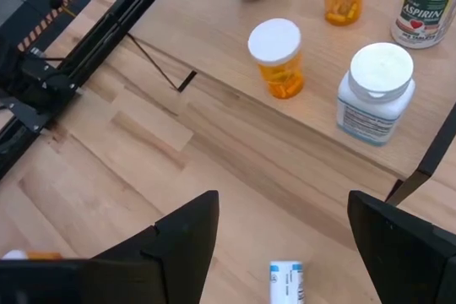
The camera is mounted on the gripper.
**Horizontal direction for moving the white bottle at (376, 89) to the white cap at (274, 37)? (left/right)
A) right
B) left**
B

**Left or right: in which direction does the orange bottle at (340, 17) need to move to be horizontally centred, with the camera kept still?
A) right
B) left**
B

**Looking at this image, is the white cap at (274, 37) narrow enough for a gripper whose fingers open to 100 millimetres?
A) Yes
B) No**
A

